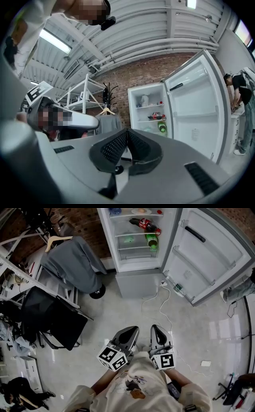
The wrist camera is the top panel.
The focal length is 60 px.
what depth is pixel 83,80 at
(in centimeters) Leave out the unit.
212
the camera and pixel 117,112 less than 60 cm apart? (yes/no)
no
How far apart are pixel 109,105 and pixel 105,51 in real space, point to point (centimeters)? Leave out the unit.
160
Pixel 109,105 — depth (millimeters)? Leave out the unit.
1029
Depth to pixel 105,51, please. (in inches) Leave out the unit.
56
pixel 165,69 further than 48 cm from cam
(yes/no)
yes
